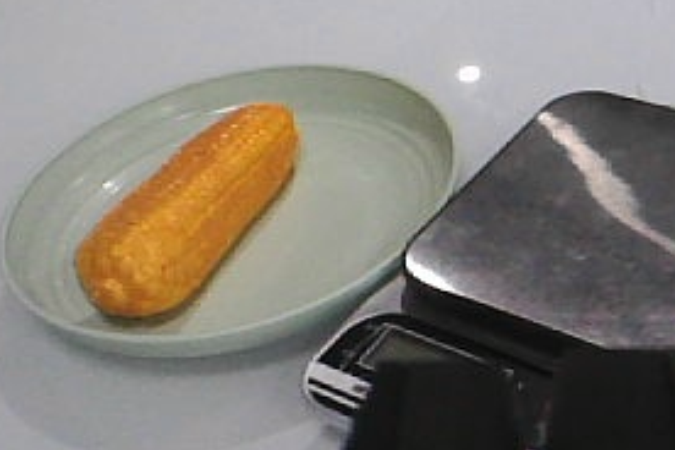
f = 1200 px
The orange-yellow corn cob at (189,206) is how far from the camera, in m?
0.493
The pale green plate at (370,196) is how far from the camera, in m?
0.541
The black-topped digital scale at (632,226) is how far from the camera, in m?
0.453
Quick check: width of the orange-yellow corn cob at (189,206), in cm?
4.6
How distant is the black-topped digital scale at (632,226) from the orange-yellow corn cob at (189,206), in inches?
7.1
